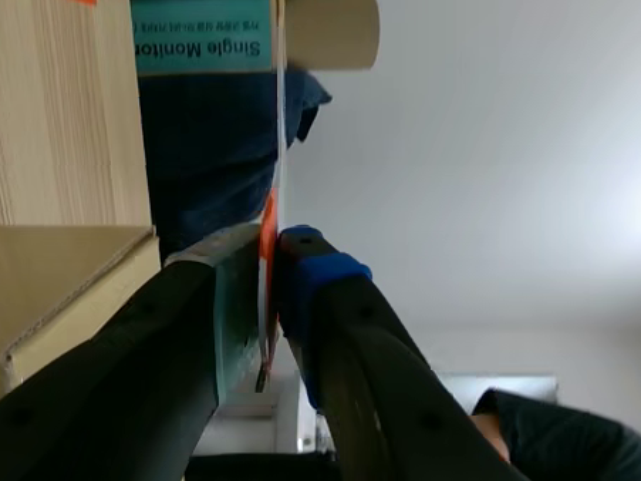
The depth of the point at (437, 225) is 1.76 metres.
The depth of the point at (569, 329) is 2.51 metres.
The depth of the point at (14, 40) is 0.29 metres.
The depth of the point at (444, 259) is 1.96 metres.
The depth of the point at (367, 212) is 1.71 metres.
The depth of the point at (158, 218) is 0.59 metres.
Looking through the camera, the point at (215, 19) is about 0.52 metres away.
